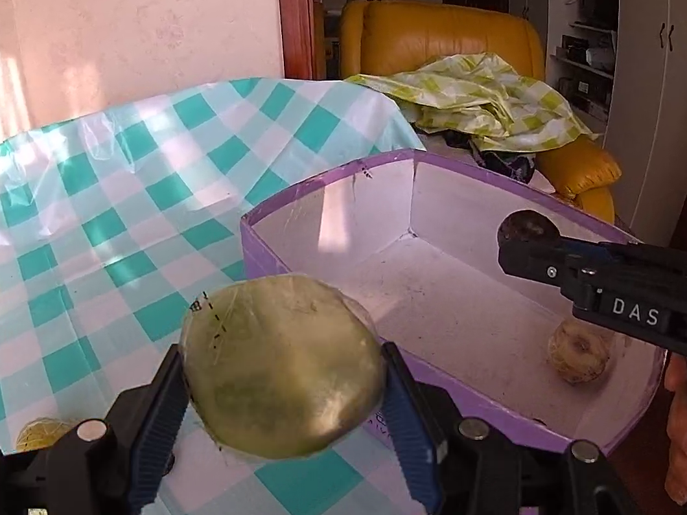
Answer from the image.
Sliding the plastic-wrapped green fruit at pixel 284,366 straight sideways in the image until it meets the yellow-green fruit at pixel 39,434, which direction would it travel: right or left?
left
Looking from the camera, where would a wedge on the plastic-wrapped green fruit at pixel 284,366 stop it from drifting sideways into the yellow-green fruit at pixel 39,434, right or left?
left
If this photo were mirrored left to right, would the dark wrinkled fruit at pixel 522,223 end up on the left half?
yes
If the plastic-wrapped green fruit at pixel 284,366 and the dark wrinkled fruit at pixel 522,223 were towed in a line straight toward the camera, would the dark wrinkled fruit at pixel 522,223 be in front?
no
